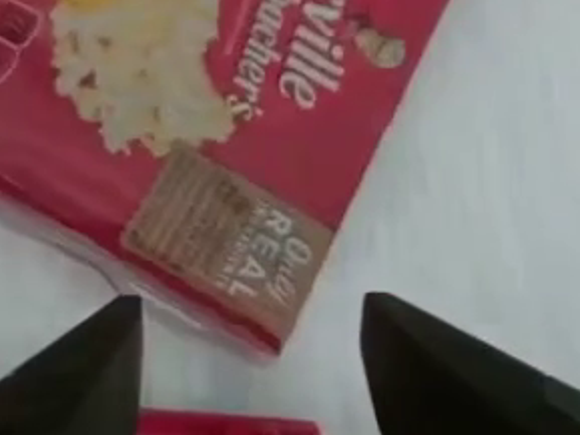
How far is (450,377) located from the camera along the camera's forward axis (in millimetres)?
80

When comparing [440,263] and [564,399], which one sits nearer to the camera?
[564,399]

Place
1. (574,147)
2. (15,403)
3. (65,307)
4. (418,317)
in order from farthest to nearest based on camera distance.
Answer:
(574,147)
(65,307)
(418,317)
(15,403)

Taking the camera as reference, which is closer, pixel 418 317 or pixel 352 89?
pixel 418 317

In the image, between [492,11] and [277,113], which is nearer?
[277,113]

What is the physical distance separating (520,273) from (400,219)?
0.114 ft

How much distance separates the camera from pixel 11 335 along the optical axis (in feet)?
0.436

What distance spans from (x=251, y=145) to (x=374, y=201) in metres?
0.037

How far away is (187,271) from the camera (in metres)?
0.141

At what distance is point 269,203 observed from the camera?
0.494 ft

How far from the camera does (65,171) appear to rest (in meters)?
0.139

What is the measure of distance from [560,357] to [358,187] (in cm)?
6.6

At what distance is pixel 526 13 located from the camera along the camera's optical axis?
20.2 centimetres

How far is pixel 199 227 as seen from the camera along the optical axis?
14.4 cm

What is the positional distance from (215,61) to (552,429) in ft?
0.375

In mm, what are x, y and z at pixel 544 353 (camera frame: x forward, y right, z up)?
(174, 62, -34)

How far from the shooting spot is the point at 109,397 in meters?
0.077

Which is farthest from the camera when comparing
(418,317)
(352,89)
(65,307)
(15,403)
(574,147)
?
(574,147)

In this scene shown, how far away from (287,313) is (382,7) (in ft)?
0.279

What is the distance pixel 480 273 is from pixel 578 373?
0.035m

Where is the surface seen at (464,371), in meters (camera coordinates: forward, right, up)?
(0.079, 0.020, -0.018)

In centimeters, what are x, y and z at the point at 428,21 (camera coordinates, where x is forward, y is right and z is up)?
(17.8, 3.6, 5.2)

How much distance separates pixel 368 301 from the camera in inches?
4.38
